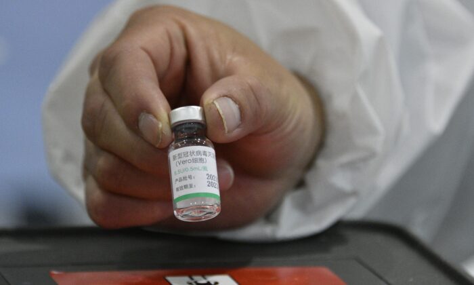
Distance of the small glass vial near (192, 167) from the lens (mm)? That's 329 mm.
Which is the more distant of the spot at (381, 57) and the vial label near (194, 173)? The spot at (381, 57) is the more distant one.
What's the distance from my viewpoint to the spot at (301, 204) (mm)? The spot at (301, 204) sits about 463 mm away.
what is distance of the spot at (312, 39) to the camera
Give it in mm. About 479 mm from the camera.
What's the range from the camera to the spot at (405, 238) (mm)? Close to 425 mm.
